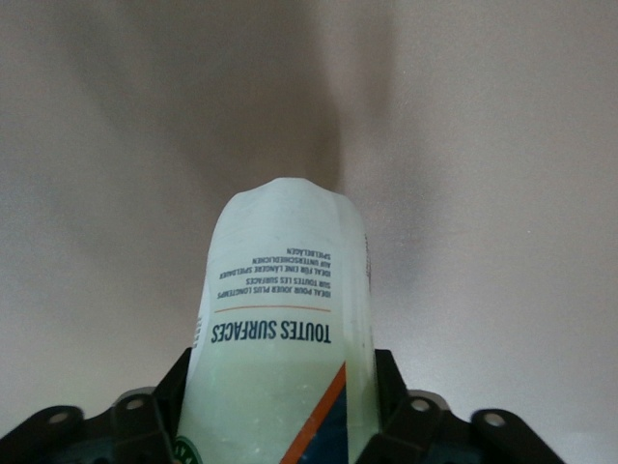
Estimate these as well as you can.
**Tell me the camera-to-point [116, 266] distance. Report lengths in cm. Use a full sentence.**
The estimated depth of point [116, 266] from the camera is 25.3 cm.

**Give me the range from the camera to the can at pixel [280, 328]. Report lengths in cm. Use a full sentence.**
In camera coordinates, the can at pixel [280, 328] has a depth of 11.0 cm.

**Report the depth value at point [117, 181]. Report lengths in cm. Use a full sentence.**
Point [117, 181] sits 21.3 cm from the camera.

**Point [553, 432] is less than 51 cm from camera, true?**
yes

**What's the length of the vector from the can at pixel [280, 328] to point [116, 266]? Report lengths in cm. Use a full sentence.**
A string stretched from the can at pixel [280, 328] to point [116, 266] would measure 18.9 cm.

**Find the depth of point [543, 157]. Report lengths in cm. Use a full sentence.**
Point [543, 157] sits 19.5 cm from the camera.

